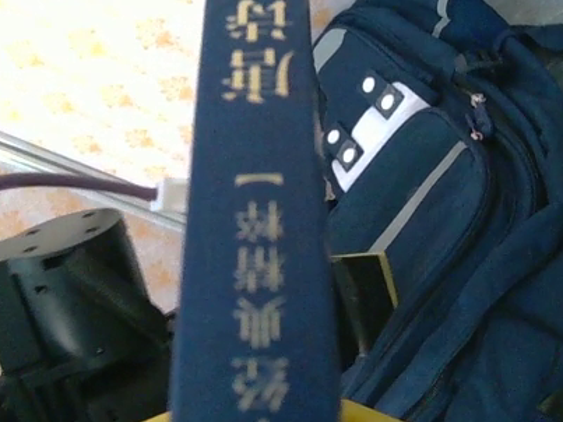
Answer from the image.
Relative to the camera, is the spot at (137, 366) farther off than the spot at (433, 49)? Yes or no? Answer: no
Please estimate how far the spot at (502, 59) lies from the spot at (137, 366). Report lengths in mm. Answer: about 329 mm
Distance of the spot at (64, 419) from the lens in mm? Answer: about 256 mm
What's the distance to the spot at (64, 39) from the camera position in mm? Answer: about 664 mm
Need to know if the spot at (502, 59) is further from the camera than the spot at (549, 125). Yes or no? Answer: yes
